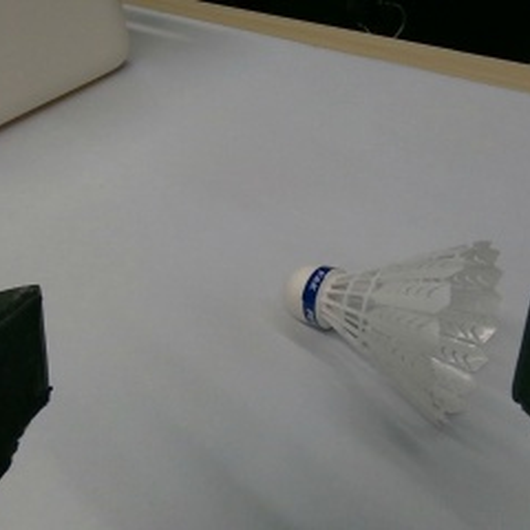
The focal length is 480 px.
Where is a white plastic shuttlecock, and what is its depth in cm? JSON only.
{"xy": [409, 310], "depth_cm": 15.4}
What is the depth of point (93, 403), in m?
0.196
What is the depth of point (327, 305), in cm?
19.1
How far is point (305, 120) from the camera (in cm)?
33.3
